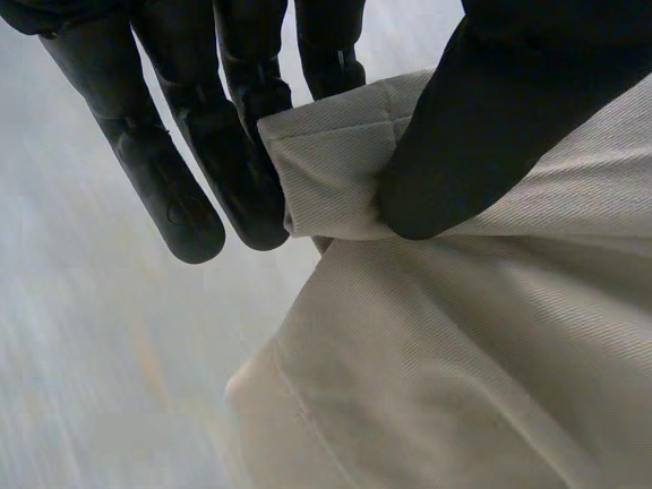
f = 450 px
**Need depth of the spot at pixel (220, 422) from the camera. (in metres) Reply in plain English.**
Somewhere near 0.495 m.

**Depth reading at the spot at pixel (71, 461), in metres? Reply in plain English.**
0.497 m.

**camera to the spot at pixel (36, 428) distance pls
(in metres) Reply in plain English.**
Its depth is about 0.517 m.

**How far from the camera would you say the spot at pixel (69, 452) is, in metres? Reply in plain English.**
That's 0.501 m.

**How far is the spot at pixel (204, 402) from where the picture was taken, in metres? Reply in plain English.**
The depth is 0.503 m.

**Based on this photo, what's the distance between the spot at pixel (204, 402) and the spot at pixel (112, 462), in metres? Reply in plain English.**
Straight line: 0.123 m.

